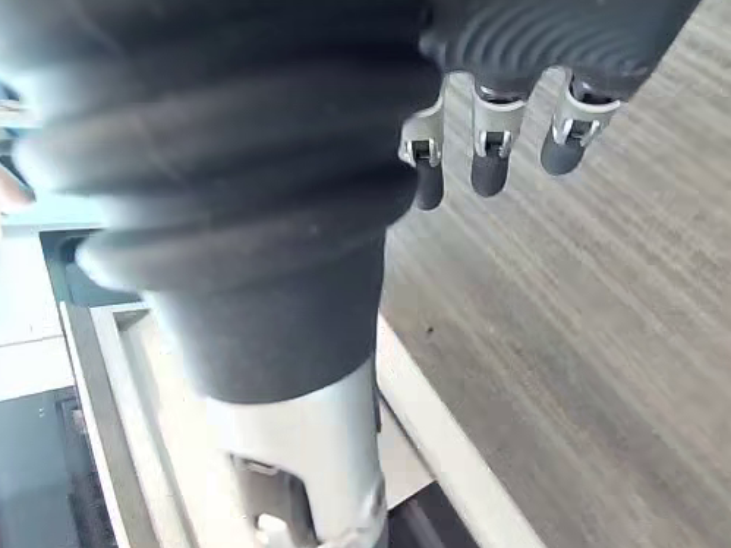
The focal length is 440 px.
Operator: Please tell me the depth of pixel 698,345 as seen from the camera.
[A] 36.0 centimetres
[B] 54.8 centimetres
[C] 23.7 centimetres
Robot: [B]
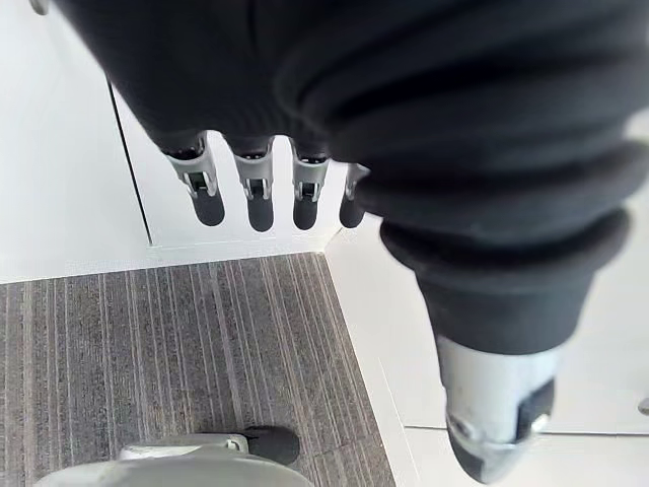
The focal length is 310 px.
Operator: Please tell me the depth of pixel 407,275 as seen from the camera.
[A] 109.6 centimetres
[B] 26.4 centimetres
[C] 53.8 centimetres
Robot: [C]
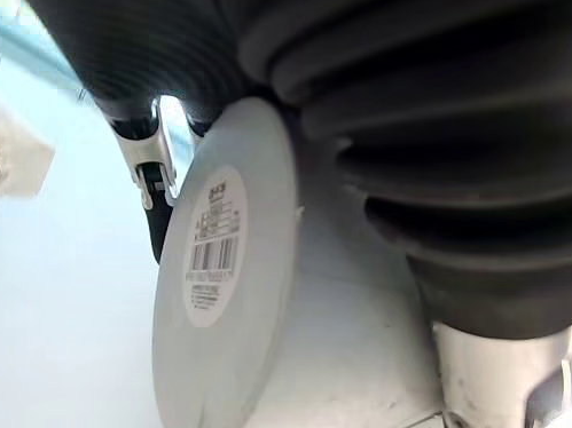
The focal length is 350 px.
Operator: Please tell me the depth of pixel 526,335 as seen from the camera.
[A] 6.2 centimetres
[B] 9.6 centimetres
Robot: [A]
